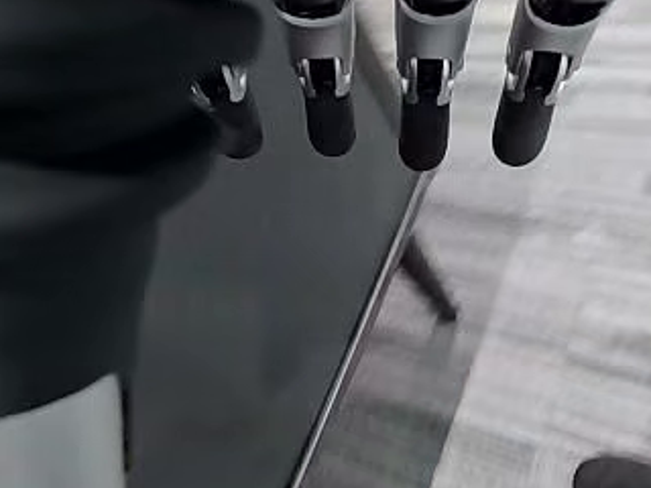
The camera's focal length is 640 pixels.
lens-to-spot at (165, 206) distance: 74mm
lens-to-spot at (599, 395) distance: 588mm
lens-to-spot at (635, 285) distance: 623mm
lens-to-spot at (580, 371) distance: 607mm
